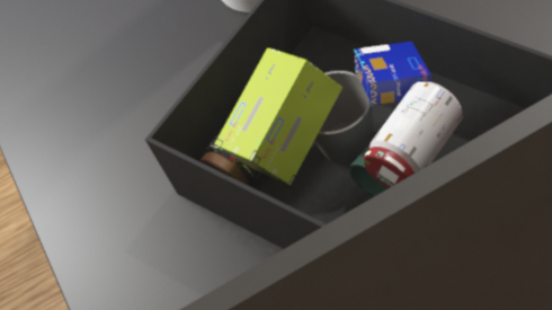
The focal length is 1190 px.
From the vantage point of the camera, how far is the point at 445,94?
129.0cm

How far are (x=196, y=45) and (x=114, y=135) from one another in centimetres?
17.0

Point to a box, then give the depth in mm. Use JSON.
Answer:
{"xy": [278, 115], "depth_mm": 1313}

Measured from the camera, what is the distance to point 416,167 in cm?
126.8

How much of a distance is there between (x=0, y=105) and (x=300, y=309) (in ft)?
2.932

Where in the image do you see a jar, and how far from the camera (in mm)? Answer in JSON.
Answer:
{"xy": [414, 133], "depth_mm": 1269}

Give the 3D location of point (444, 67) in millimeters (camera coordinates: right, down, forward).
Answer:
(206, -108, 1458)

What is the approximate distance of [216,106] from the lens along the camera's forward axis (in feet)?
4.832

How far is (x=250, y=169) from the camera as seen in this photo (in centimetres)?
141.7

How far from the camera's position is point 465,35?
1371 millimetres

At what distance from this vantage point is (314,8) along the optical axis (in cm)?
153.9

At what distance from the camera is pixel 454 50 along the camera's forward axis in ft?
4.632

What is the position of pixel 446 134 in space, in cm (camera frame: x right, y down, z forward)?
(18.5, -2.2, 129.2)

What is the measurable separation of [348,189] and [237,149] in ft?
0.542

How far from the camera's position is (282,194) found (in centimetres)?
144.0
